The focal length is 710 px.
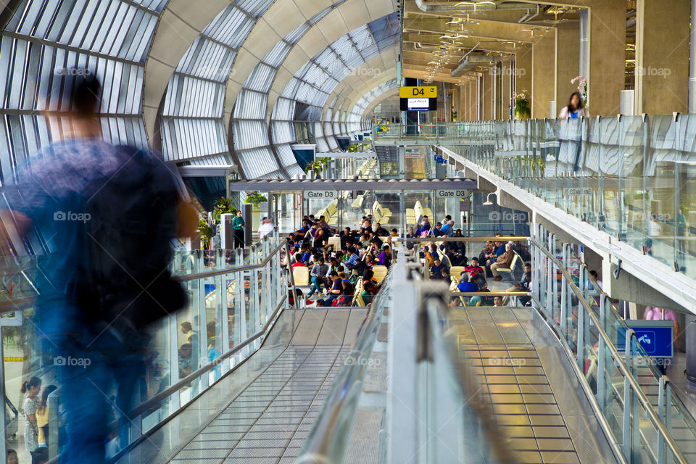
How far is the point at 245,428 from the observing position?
509cm

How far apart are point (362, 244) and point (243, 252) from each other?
15.2 m

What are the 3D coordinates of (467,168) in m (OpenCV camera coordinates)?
(5.52, -2.93, 33.00)

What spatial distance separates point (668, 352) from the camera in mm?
11266

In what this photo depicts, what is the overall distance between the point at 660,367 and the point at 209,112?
2836cm

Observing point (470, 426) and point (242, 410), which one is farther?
point (242, 410)

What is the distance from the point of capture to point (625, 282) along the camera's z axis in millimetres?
8773

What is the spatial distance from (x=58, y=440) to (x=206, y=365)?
321 cm

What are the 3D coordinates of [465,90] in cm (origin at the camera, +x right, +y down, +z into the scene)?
(1157, -1400, 7050)

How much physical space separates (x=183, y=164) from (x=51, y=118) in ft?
50.8

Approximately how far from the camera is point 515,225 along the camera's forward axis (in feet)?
61.0

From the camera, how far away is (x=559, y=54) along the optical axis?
25031mm

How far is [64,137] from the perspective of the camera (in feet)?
9.50

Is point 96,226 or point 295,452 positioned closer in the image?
point 96,226

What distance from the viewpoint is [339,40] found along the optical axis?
55.8 meters

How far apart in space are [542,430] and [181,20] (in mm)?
24282

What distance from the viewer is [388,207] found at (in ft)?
101

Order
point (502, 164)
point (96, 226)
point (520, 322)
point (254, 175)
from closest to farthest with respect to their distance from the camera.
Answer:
point (96, 226) < point (520, 322) < point (502, 164) < point (254, 175)

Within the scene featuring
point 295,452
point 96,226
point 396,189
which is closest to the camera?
point 96,226

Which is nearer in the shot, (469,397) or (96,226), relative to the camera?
(469,397)

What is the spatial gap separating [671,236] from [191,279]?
4.29 meters

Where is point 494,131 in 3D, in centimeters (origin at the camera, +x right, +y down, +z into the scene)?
(402, -275, 1955)

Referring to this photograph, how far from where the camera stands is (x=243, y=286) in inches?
314
